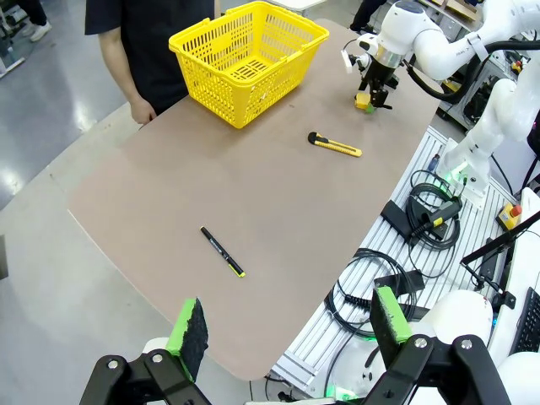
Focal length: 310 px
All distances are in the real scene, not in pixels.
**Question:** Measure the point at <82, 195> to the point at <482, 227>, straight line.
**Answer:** Around 1.227 m.

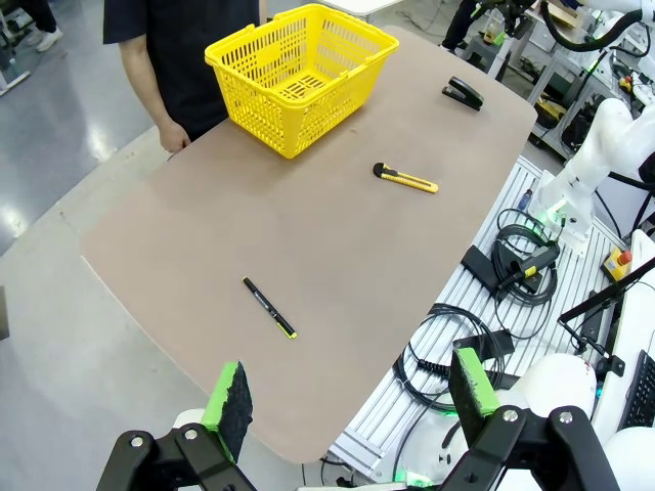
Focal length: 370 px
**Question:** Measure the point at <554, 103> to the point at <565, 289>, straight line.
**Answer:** Around 2.126 m.

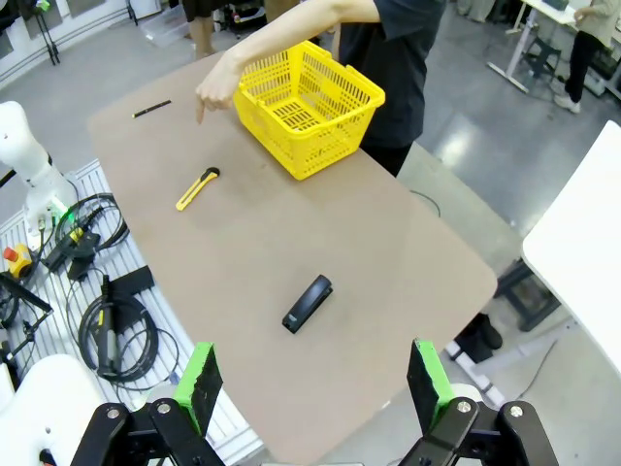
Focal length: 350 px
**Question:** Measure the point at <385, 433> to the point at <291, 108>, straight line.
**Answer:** Around 1.362 m.

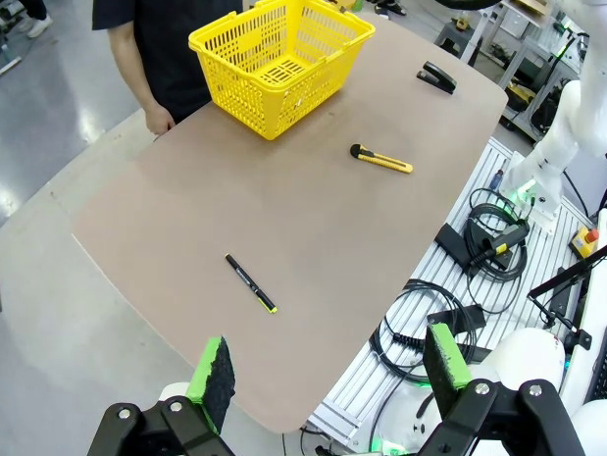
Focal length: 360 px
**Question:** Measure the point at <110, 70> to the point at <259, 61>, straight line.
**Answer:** Around 1.963 m.

